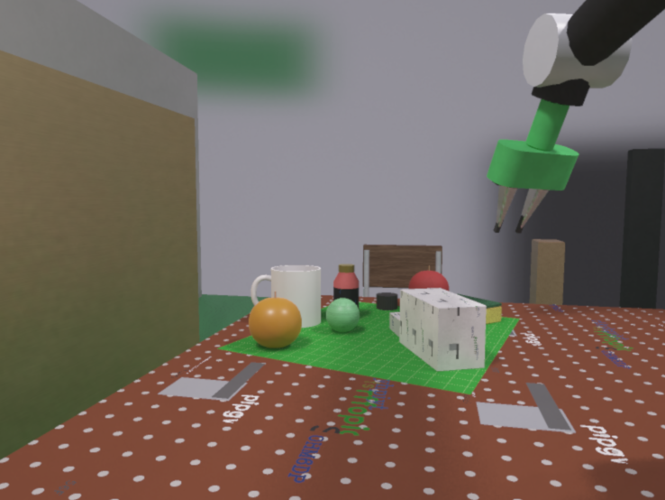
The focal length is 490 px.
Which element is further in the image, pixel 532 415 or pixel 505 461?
pixel 532 415

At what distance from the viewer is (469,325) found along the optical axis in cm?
64.5

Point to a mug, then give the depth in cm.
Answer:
[296, 290], 85.6 cm

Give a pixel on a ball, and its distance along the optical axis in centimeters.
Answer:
(342, 315), 80.7 centimeters

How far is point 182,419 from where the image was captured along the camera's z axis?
1.632 ft

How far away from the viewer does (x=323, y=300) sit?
43.43 inches

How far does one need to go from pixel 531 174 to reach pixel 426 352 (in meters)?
0.34

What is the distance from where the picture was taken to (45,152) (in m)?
0.75

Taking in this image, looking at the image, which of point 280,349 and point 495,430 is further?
point 280,349

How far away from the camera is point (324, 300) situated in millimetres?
1103

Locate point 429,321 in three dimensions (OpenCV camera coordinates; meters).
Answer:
(0.129, 0.096, 0.662)

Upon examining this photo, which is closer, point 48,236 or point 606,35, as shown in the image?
point 606,35

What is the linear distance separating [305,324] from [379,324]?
5.27 inches

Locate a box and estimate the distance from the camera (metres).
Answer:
(443, 328), 0.638 metres

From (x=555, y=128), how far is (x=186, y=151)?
31.76 inches

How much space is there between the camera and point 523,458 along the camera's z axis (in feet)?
1.39

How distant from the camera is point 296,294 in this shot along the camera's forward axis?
0.86m

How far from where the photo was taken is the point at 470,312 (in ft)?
2.11

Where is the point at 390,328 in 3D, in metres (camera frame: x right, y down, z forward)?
(0.100, 0.136, 0.852)

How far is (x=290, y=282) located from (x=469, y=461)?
0.49 meters

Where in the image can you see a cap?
(387, 301)
